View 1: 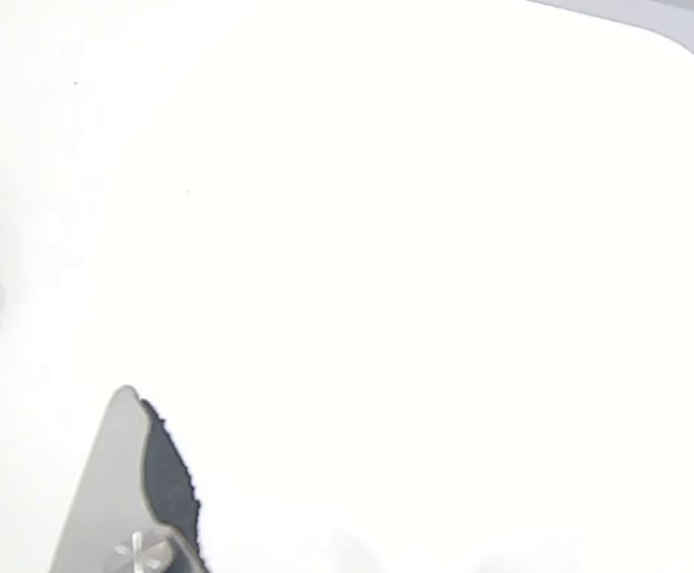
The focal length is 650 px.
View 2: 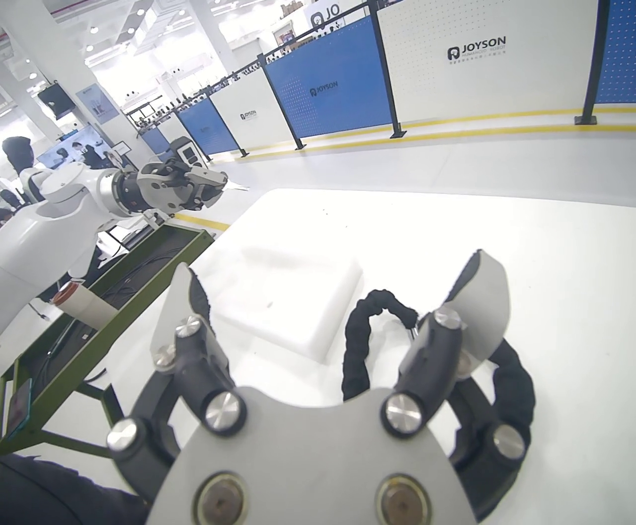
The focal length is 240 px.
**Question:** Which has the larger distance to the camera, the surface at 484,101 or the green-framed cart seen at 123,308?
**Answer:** surface at 484,101

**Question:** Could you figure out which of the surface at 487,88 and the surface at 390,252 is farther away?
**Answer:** surface at 487,88

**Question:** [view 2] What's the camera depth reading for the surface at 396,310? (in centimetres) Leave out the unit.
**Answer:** 28

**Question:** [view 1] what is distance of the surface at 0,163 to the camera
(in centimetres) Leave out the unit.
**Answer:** 32

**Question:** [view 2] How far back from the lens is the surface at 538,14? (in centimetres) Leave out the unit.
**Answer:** 131

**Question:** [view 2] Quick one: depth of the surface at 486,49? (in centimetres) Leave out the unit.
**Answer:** 160

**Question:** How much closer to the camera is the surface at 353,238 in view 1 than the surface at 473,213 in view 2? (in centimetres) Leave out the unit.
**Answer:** 9

